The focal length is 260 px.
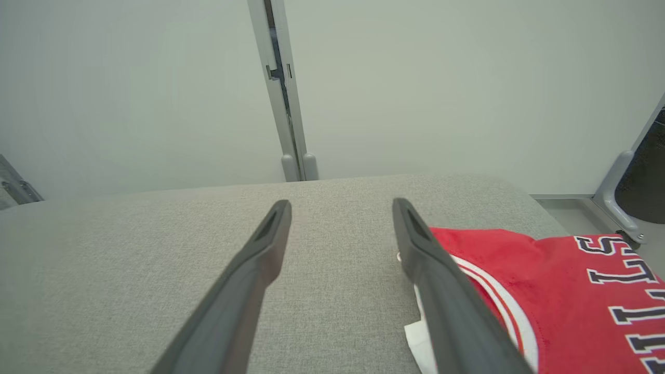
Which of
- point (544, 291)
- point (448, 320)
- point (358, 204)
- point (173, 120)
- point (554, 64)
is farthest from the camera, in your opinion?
point (173, 120)

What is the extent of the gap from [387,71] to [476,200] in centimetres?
41.8

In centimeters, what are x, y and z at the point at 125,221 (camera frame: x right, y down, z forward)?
(-33.3, 5.6, 40.6)

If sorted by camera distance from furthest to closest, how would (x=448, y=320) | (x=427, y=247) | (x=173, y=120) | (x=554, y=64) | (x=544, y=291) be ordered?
(x=173, y=120) > (x=554, y=64) > (x=544, y=291) > (x=427, y=247) > (x=448, y=320)

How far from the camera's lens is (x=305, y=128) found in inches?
30.10

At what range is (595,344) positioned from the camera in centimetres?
16.7

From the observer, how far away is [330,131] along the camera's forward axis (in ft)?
2.514

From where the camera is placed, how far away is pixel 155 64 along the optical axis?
66.3 cm

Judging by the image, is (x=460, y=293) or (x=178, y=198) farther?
(x=178, y=198)

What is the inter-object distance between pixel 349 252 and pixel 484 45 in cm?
61.6

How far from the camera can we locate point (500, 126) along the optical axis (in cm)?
71.2

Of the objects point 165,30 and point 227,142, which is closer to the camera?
point 165,30

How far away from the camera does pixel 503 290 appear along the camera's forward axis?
0.661 feet

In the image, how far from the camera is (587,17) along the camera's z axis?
0.547 metres

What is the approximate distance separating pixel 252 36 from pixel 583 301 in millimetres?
747

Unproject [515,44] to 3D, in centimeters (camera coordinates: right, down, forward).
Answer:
(43.9, -34.0, 59.6)

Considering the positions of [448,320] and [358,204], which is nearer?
[448,320]

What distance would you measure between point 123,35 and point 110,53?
0.068 meters

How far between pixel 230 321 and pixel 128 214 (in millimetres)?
478

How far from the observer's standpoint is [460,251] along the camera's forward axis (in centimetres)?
23.9

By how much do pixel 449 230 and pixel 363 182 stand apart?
8.12 inches

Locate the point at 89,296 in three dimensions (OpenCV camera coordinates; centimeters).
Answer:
(-28.7, 13.0, 29.0)

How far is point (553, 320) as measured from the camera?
0.599 ft
